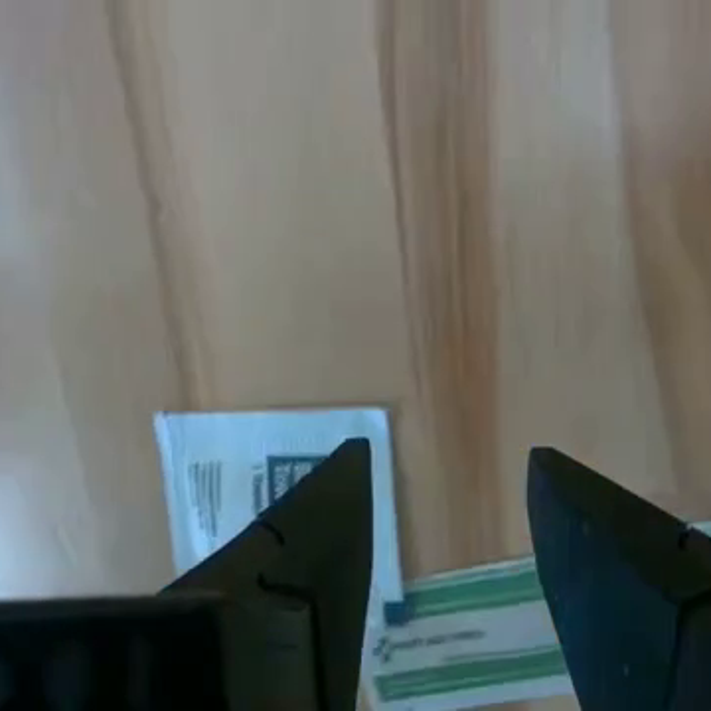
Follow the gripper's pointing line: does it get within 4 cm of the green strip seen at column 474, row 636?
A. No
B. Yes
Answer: A
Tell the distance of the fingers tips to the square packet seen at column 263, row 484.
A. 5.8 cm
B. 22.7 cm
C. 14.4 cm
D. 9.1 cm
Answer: A
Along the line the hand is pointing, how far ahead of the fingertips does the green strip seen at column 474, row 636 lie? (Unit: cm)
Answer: 2.0 cm
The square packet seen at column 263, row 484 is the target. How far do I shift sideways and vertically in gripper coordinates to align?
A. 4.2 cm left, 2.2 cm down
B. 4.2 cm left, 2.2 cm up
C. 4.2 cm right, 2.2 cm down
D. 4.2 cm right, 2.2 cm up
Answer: A
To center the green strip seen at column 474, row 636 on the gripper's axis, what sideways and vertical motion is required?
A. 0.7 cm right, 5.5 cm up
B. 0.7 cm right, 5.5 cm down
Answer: B
